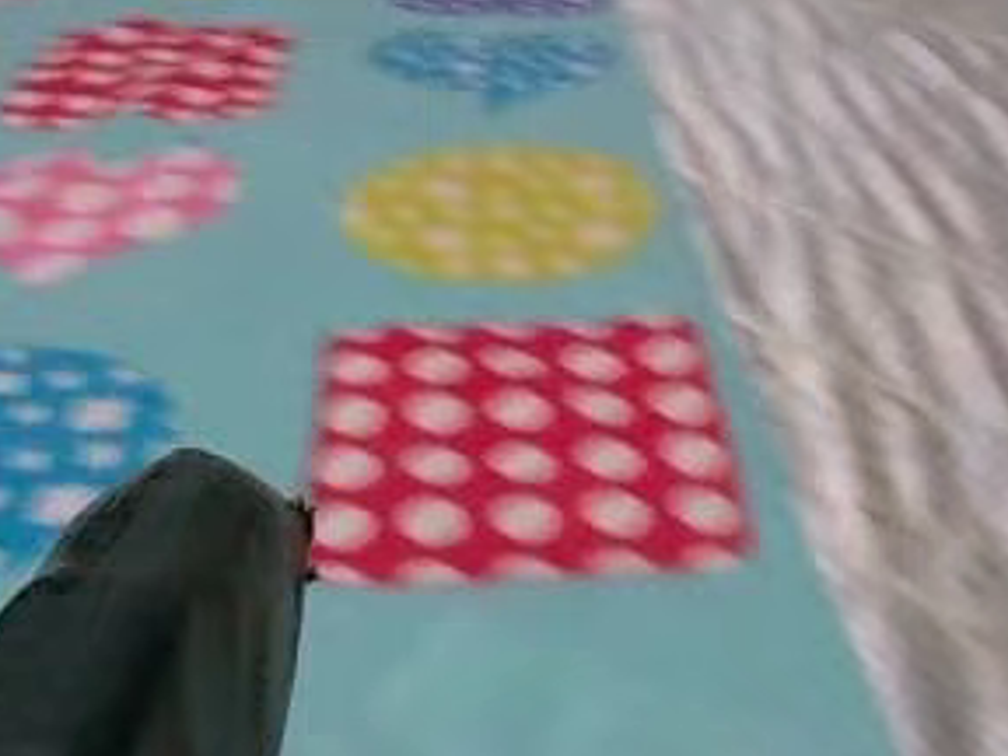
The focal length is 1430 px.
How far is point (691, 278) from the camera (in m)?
0.565
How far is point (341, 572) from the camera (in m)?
0.414
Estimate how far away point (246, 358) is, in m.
0.508
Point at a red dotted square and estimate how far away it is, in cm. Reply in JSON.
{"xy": [477, 449], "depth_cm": 46.6}
